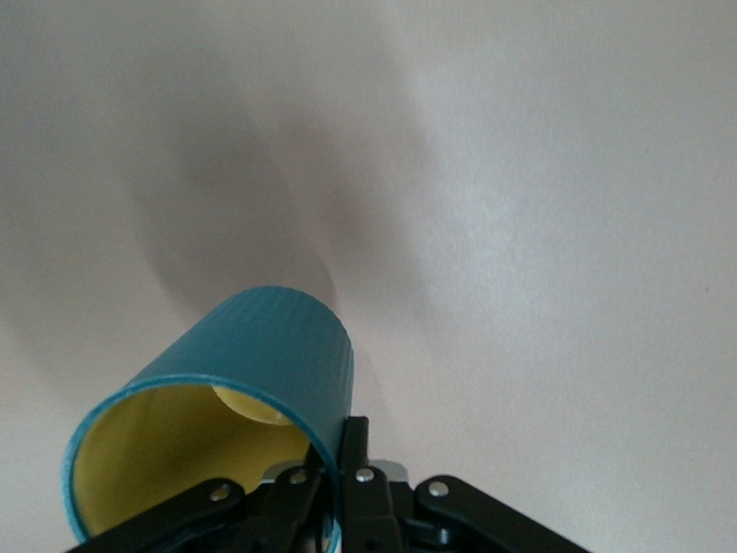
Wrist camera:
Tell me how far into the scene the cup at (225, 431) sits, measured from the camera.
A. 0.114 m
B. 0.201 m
B. 0.201 m
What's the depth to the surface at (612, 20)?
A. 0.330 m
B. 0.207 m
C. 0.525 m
B. 0.207 m
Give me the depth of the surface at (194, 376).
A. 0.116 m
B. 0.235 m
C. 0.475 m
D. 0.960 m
A. 0.116 m
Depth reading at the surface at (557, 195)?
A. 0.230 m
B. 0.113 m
A. 0.230 m
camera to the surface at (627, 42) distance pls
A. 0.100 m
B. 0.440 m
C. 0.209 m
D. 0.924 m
C. 0.209 m
